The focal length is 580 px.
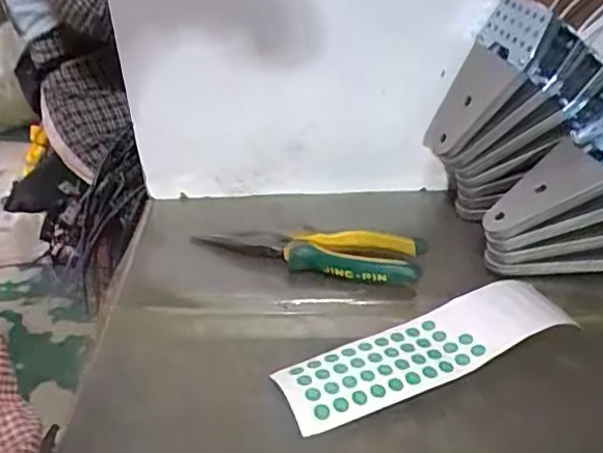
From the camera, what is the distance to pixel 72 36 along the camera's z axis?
37.61 inches

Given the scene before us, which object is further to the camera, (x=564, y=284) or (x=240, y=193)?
(x=240, y=193)

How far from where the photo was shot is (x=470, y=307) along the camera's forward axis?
42.5 cm

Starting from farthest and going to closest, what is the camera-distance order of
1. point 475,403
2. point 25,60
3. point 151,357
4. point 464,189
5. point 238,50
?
point 25,60, point 464,189, point 238,50, point 151,357, point 475,403

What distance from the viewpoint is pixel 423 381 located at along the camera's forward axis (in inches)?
14.74

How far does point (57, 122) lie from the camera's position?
1086 millimetres

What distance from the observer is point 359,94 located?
51.5 cm

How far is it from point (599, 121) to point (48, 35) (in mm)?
919

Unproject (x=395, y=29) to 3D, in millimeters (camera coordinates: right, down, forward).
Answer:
(71, -148, 438)

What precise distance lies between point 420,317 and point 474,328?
0.040 metres

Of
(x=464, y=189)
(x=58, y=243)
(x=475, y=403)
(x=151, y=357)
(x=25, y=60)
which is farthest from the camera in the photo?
(x=58, y=243)

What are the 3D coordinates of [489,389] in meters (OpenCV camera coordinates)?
(0.120, 0.104, 0.371)

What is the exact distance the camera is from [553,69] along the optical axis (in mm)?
437

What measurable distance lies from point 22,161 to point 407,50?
208.2cm

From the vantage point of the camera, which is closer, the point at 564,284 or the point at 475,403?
the point at 475,403

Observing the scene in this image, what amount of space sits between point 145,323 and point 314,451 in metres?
0.161

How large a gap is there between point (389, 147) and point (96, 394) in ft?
1.094

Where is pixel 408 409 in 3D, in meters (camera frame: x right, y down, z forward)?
(0.067, 0.115, 0.363)

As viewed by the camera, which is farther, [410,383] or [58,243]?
[58,243]

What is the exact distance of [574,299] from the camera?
0.441m

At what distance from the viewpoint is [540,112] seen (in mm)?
460

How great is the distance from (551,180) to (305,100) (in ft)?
0.682

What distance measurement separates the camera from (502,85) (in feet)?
1.452
